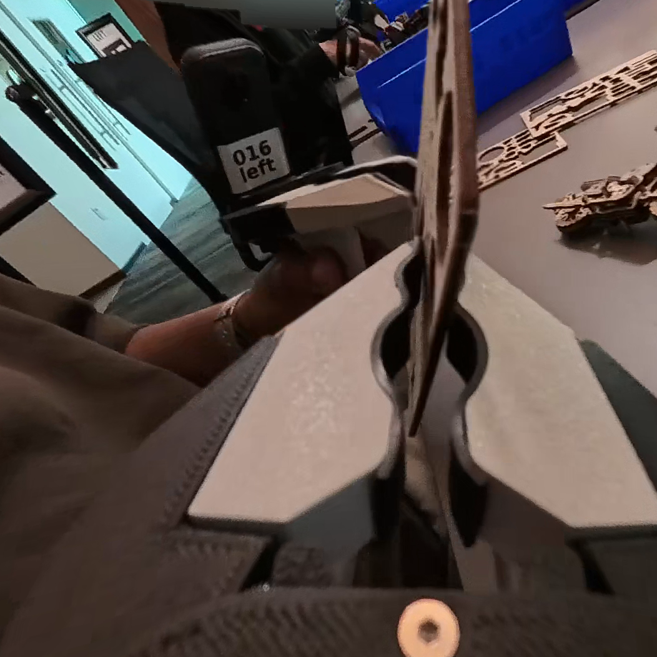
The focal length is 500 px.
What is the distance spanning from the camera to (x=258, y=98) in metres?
0.296

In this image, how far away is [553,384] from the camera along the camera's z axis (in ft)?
0.260

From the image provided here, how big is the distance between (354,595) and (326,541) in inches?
0.60

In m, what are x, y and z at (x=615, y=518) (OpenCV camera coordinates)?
(0.037, 0.024, 0.060)

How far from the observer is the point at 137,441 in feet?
1.187

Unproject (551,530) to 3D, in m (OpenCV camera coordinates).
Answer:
(0.029, 0.026, 0.062)

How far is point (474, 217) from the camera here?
7.0cm

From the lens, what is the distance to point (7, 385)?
33.3cm

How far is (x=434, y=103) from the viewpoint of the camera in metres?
0.106

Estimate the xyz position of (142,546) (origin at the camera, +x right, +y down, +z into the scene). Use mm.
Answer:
(-21, 26, 70)

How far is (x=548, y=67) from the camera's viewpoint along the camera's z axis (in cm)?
62.4

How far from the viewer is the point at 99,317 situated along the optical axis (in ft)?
1.524

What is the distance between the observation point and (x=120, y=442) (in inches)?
13.93
